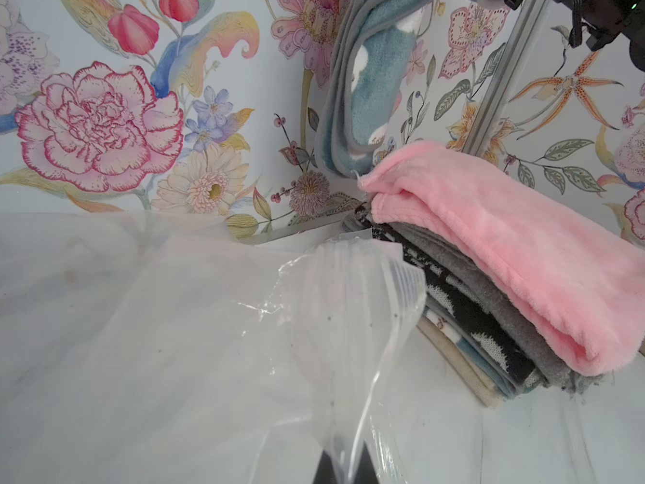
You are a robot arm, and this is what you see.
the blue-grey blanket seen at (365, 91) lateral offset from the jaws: right by 17mm
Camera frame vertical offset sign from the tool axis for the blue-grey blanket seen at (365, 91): up
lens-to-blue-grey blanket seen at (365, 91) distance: 338mm
